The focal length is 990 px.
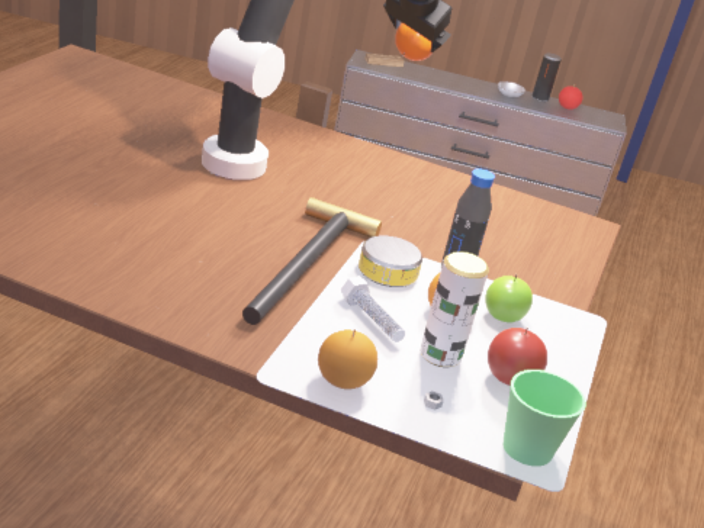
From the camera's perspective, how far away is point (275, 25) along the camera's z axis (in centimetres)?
144.4

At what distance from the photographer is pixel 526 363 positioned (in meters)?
1.135

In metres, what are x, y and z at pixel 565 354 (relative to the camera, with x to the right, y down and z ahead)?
(0.272, 0.116, 1.257)

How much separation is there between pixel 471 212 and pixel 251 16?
0.430 meters

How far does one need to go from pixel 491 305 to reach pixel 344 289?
191 mm

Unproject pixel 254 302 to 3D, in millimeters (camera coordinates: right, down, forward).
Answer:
(-117, 46, 1183)

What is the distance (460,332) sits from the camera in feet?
3.788

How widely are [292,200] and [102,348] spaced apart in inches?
44.10

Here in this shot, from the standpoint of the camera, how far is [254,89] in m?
1.440

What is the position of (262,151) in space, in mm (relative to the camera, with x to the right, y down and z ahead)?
(-139, -173, 1536)

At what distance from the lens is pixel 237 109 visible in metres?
1.474

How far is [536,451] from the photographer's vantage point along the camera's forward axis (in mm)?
1038

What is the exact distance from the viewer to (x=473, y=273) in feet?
3.665

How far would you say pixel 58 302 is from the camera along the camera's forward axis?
3.822 feet

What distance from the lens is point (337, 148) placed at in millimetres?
1686
